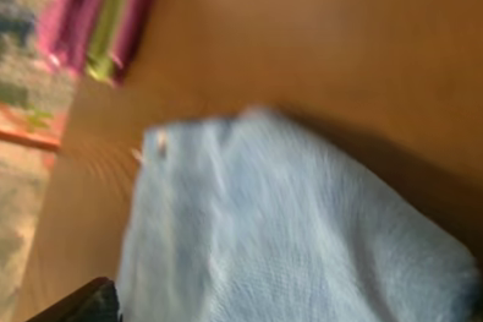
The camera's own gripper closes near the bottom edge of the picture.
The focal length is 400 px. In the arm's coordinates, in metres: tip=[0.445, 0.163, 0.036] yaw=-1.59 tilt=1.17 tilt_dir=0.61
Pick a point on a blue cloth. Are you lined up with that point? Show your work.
Blue cloth: pixel (295, 282)
Where the gripper would land if lowered vertically: (377, 314)
Offset right in the image ≈ -0.037 m
Offset up in the image ≈ 0.012 m
Image right, in the arm's axes = (cos(yaw), sin(yaw)) = (cos(-1.59), sin(-1.59)) = (-0.019, -1.000)
Image up, in the arm's axes = (-sin(yaw), cos(yaw)) = (1.000, -0.019)
Move = offset right × image right + offset up × image up = -0.037 × (-0.019, -1.000) + 0.012 × (1.000, -0.019) = (0.013, 0.037) m
New position = tip + move = (0.445, 0.163) + (0.013, 0.037) = (0.458, 0.200) m
Length of the move = √(0.013² + 0.037²) = 0.039 m
Lined up (within 0.02 m)? 0.039 ≥ 0.02, so no
